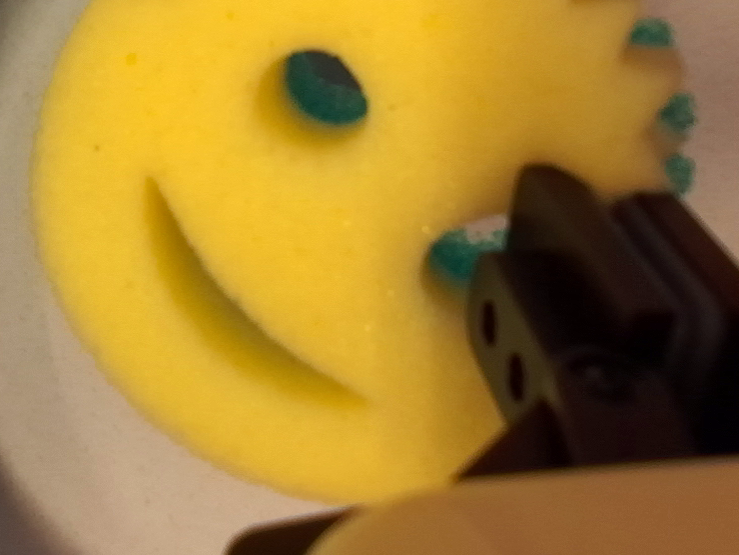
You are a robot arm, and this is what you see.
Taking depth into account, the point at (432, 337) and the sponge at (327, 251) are 2.1 centimeters apart.
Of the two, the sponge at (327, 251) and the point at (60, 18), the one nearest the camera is the sponge at (327, 251).
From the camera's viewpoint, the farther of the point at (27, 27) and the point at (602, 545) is the point at (27, 27).
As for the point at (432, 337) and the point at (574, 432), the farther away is the point at (432, 337).
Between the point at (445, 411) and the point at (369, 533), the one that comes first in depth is the point at (369, 533).
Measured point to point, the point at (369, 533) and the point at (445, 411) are 9.2 centimeters apart.
